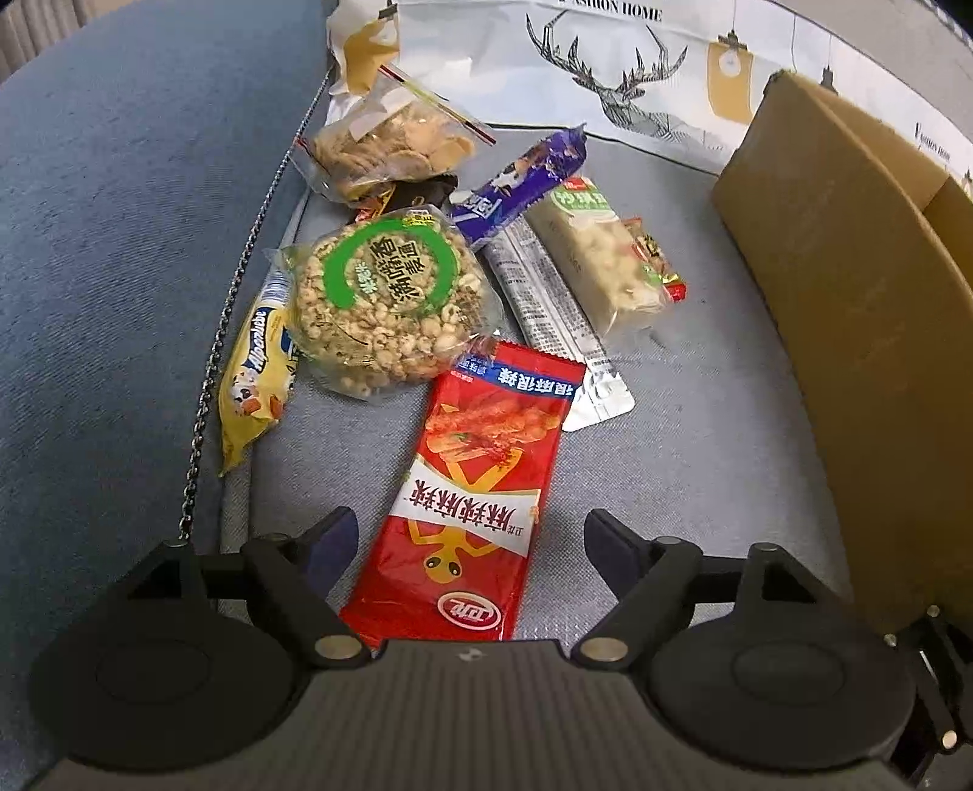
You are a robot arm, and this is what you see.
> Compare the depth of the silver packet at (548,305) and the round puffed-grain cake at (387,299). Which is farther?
The silver packet
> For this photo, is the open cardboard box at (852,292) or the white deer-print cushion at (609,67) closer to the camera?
The open cardboard box
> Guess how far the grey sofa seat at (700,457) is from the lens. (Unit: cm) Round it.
20 centimetres
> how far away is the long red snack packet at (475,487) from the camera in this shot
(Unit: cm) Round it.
17 centimetres
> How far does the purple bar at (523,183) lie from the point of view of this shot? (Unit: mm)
190 millimetres
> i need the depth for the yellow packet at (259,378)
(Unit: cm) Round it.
17 centimetres
